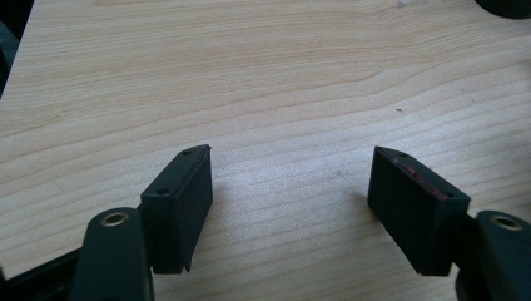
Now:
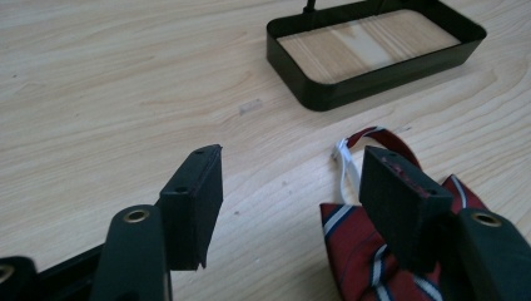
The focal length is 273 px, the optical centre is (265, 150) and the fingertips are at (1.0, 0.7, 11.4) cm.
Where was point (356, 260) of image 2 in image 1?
out of view
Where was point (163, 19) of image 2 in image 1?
out of view
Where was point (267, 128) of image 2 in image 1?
[435, 26]
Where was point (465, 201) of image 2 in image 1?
out of view
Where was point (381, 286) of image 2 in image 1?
out of view
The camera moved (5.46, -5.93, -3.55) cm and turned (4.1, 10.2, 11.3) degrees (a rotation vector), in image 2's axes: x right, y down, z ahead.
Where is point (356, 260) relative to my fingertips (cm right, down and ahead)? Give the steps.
Match in image 1: out of view, so can't triangulate
Depth by eye ≈ 12.2 cm
Right of the camera = (x − centre x) × depth / focal length = (356 − 265) × 12.2 / 273 = 4.1 cm
Down from the camera = (y − centre y) × depth / focal length = (260 − 150) × 12.2 / 273 = 4.9 cm
From the fingertips = (right, down, depth) − fingertips = (4.1, 4.9, 12.2) − (1.0, 0.7, 11.4) = (3.1, 4.2, 0.8) cm
Between the fingers? no
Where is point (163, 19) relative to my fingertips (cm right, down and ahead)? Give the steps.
Match in image 1: out of view, so can't triangulate
Depth by eye ≈ 29.5 cm
Right of the camera ≈ -11.2 cm
Down from the camera ≈ -14.3 cm
From the fingertips = (right, down, depth) − fingertips = (-11.2, -14.3, 29.5) − (1.0, 0.7, 11.4) = (-12.2, -15.0, 18.1) cm
Between the fingers? no
